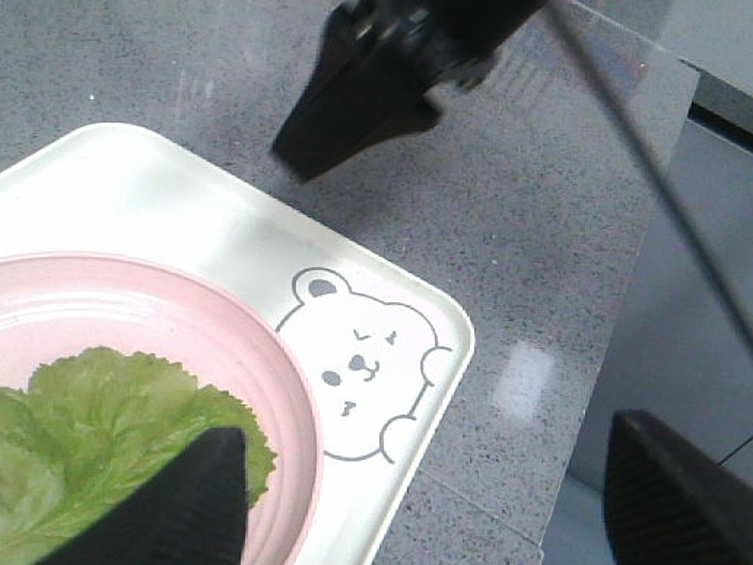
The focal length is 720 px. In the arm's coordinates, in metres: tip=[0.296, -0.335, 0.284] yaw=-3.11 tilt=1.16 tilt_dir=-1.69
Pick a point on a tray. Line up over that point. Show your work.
Tray: at (383, 343)
Where the gripper would land: below the picture
Gap right in the picture ≈ 0.053 m
Gap up in the picture ≈ 0.187 m
Picture right, in the arm's axes = (cos(yaw), sin(yaw)) = (cos(-3.11), sin(-3.11)) = (-1.000, -0.032)
Picture up, in the arm's axes = (-sin(yaw), cos(yaw)) = (0.032, -1.000)
Move = gap right × picture right + gap up × picture up = 0.053 × (-1.000, -0.032) + 0.187 × (0.032, -1.000) = (-0.047, -0.189) m
Goal = tip + move = (0.296, -0.335) + (-0.047, -0.189) = (0.249, -0.524) m
Length of the move = √((-0.047)² + (-0.189)²) = 0.195 m
Already lined up (within 0.02 m)? 0.195 ≥ 0.02, so no
